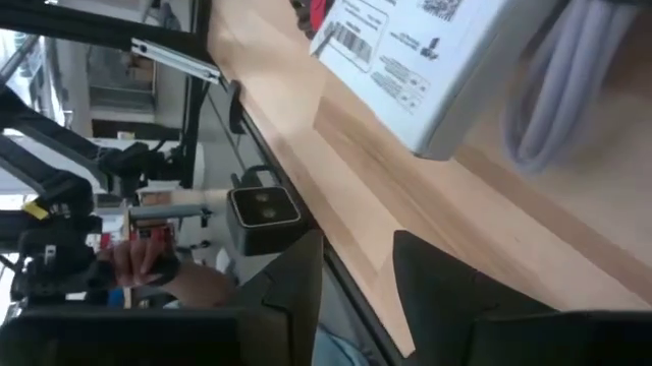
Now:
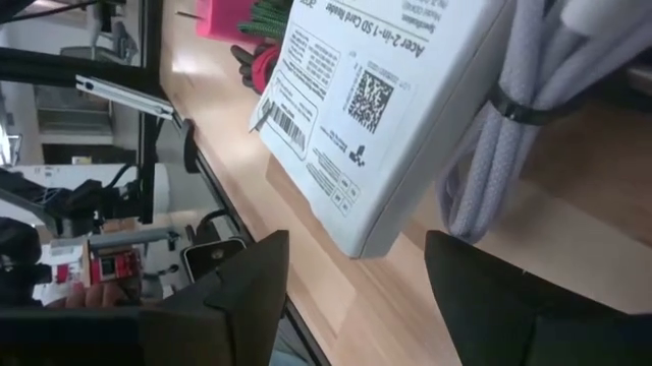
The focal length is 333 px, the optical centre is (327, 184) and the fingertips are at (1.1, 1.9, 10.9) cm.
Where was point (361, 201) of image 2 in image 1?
[431, 94]
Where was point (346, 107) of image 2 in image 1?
[421, 3]
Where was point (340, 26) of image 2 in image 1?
out of view
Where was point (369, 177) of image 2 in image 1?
[442, 68]
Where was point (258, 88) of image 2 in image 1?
[314, 28]
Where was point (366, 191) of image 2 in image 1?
[437, 83]
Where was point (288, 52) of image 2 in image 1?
out of view
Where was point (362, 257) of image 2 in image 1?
[426, 155]
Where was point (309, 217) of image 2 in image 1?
[355, 156]
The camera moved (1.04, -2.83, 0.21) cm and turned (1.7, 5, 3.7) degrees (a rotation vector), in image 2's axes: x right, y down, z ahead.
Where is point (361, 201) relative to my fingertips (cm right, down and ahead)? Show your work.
Same point in image 1: (431, 94)
Lens distortion: small
With the camera's turn undone = (431, 94) rotated by (-1.7, -5, -3.7) degrees = (394, 101)
Parallax in y = 101 - 201 = -100 px
Pixels from centre = 101 - 184 = -83 px
Depth = (focal length · move down - pixels from centre · move ahead) / parallax = (333 · (-2.83) - (-83) · 0.21) / (-100) = (-942.39 - (-17.43)) / (-100) = -924.96 / (-100) = 9.2 cm
Right of the camera = (x - centre x) · depth / focal length = (361 - 327) · 9.2 / 333 = 0.9 cm
Down from the camera = (y - centre y) · depth / focal length = (201 - 184) · 9.2 / 333 = 0.5 cm
From the fingertips = (right, down, depth) - fingertips = (0.9, 0.5, 9.2) - (1.1, 1.9, 10.9) = (-0.2, -1.4, -1.7) cm
Between the fingers? no
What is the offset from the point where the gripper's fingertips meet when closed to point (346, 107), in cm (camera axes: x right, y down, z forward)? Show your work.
Same point in image 1: (421, 3)
Lens distortion: small
With the camera's turn undone = (421, 3) rotated by (-1.7, -5, -3.7) degrees = (378, 14)
Parallax in y = 14 - 107 = -93 px
Pixels from centre = 14 - 184 = -170 px
Depth = (focal length · move down - pixels from centre · move ahead) / parallax = (333 · (-2.83) - (-170) · 0.21) / (-93) = (-942.39 - (-35.7)) / (-93) = -906.69 / (-93) = 9.7 cm
Right of the camera = (x - centre x) · depth / focal length = (346 - 327) · 9.7 / 333 = 0.6 cm
Down from the camera = (y - centre y) · depth / focal length = (107 - 184) · 9.7 / 333 = -2.2 cm
From the fingertips = (right, down, depth) - fingertips = (0.6, -2.2, 9.7) - (1.1, 1.9, 10.9) = (-0.5, -4.1, -1.2) cm
Between the fingers? no
